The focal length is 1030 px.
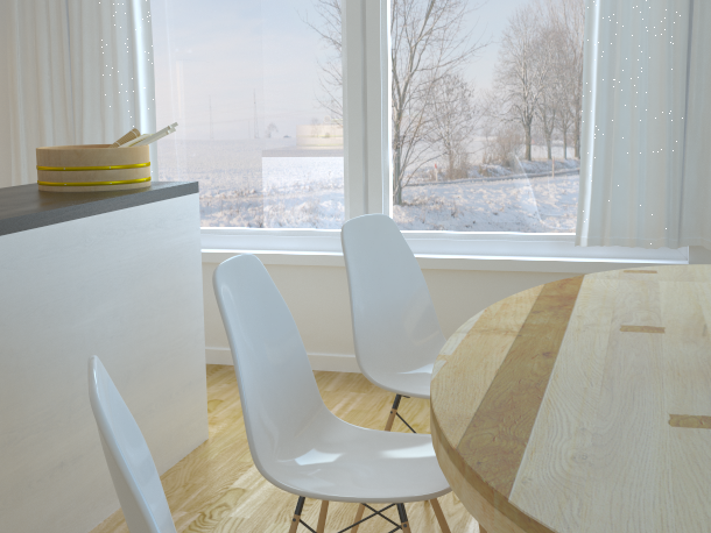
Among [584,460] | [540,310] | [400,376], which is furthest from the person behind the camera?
[400,376]

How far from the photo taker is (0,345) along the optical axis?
2520 mm

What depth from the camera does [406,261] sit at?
302 cm

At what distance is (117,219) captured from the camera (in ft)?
10.1

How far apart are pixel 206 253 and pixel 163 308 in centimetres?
136

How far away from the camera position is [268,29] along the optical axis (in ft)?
15.2

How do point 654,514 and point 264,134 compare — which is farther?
point 264,134

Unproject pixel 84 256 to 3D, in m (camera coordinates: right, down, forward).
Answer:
(-0.77, -0.03, 2.90)

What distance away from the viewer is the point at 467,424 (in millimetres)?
1589

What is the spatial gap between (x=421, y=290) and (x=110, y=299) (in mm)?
924

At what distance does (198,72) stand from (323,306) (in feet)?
4.05

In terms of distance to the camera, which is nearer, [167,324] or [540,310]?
[540,310]

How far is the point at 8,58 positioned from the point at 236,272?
10.5 feet

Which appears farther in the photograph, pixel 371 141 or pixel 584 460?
pixel 371 141

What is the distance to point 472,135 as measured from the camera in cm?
448

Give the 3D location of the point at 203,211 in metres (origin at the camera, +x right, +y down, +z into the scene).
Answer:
(-0.72, -0.26, 4.87)

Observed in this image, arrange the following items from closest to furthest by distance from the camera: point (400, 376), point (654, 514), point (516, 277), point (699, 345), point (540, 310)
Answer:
point (654, 514) < point (699, 345) < point (540, 310) < point (400, 376) < point (516, 277)

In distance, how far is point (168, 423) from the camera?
346 centimetres

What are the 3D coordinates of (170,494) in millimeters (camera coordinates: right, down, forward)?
(-586, 723, 3250)

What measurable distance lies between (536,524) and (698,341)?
3.31ft

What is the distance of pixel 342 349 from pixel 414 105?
3.75 feet

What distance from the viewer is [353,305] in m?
2.76

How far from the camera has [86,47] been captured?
184 inches
